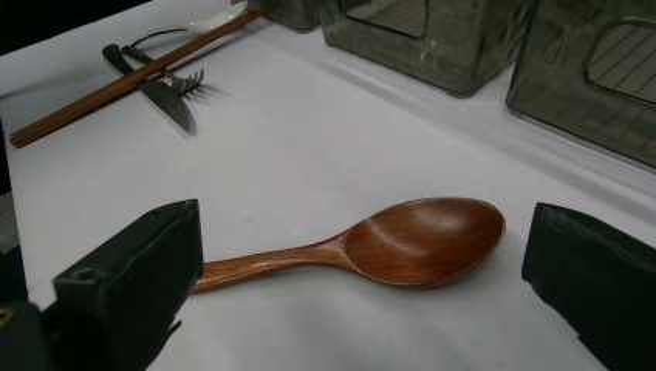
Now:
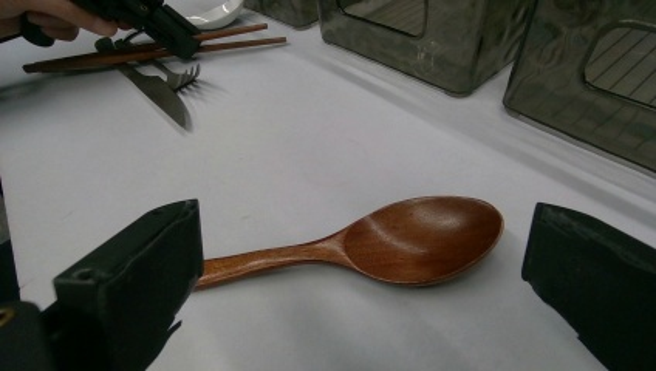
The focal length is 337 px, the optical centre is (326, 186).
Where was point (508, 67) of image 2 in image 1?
[510, 67]
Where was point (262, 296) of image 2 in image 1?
[264, 298]
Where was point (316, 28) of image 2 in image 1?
[319, 31]
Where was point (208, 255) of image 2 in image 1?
[209, 258]
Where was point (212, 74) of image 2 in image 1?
[216, 79]
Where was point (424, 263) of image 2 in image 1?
[426, 265]
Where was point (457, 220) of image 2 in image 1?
[458, 221]
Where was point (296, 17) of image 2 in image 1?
[298, 21]
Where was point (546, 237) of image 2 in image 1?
on the gripper
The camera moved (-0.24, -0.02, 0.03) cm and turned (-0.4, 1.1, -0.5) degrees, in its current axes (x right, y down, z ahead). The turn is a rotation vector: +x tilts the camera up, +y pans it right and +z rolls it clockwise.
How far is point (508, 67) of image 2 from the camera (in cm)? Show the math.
In image 1: (510, 67)
Lens distortion: small
Corrected for the turn = (510, 67) rotated by (0.4, -1.1, 0.5) degrees = (503, 67)
Parallax in x = 503 − 508 = -5 px, too small to triangulate
Estimated depth ≈ 23.0 cm
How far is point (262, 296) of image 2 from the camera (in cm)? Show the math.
In image 1: (264, 298)
Lens distortion: small
Corrected for the turn = (264, 298) rotated by (0.4, -1.1, 0.5) degrees = (256, 295)
Parallax in x = 256 − 262 = -6 px, too small to triangulate
Estimated depth ≈ 14.9 cm
